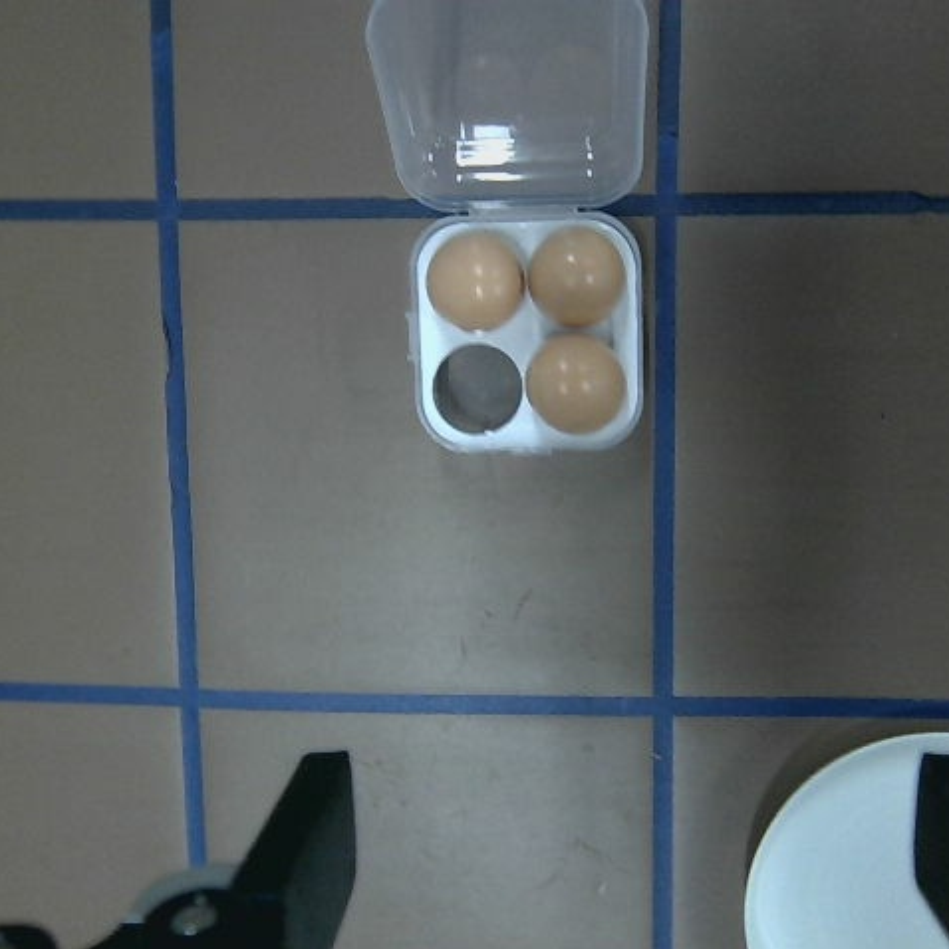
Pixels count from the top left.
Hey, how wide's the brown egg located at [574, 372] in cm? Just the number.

4.2

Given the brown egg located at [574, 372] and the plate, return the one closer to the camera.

brown egg

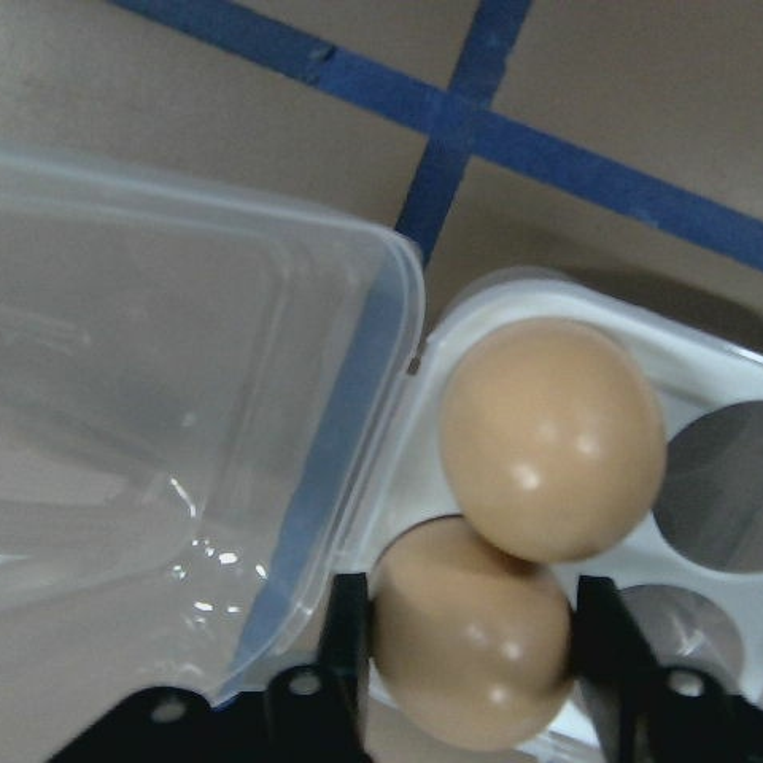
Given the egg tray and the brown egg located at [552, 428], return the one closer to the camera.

brown egg

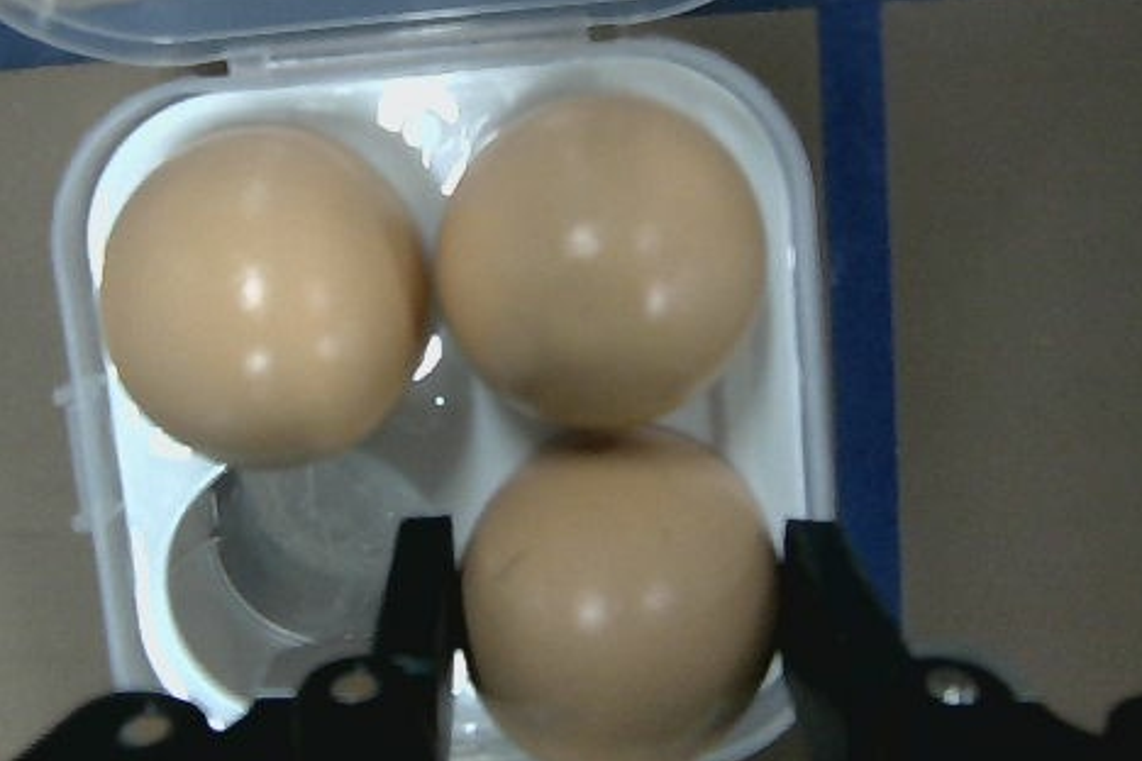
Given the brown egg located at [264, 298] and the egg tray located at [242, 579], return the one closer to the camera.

brown egg

